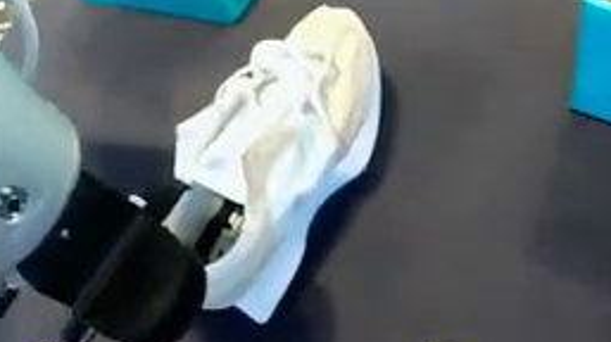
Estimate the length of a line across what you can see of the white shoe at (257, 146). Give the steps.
Real size: about 13.1 cm
Endpoints: (201, 110), (331, 193)
Size in the image = sqrt((331 - 201)^2 + (193 - 110)^2) = 154 px
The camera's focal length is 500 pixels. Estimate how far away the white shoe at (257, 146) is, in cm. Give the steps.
Distance from the camera = focal length * real size / size in the image = 500 * 13.1 / 154 = 42.5 cm
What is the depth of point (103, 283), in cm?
25.8
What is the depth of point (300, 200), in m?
0.391
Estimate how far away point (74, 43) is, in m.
0.779
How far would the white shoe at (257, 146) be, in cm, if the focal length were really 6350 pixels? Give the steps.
Distance from the camera = focal length * real size / size in the image = 6350 * 13.1 / 154 = 540.2 cm
